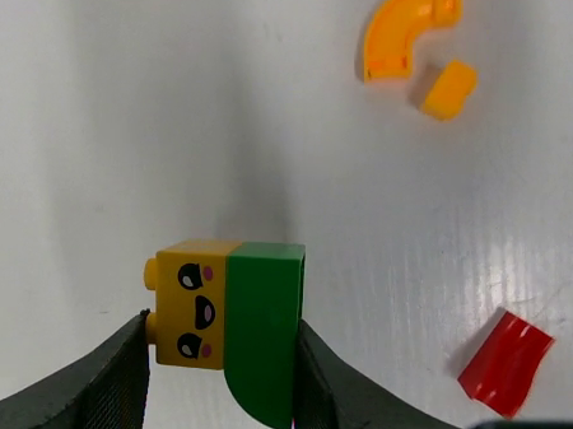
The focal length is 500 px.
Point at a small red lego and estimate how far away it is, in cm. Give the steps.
Location: (498, 377)
Edge pixels: (483, 402), (529, 324)
Apparent span = √((529 − 483)² + (402 − 324)²) = 91 px
Physical span ≈ 3.2 cm
Depth = focal length × physical span ÷ apparent span = 500 × 3.2 ÷ 91 = 17.6 cm
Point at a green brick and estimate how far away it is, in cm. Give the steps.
Location: (265, 271)
Edge pixels: (226, 334), (296, 337)
Apparent span = √((296 − 226)² + (337 − 334)²) = 70 px
Physical span ≈ 1.9 cm
Depth = focal length × physical span ÷ apparent span = 500 × 1.9 ÷ 70 = 13.6 cm
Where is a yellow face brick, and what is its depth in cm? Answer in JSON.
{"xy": [186, 279], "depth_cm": 13.5}
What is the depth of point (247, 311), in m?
0.133
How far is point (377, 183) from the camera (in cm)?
18.4
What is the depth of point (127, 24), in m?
0.195
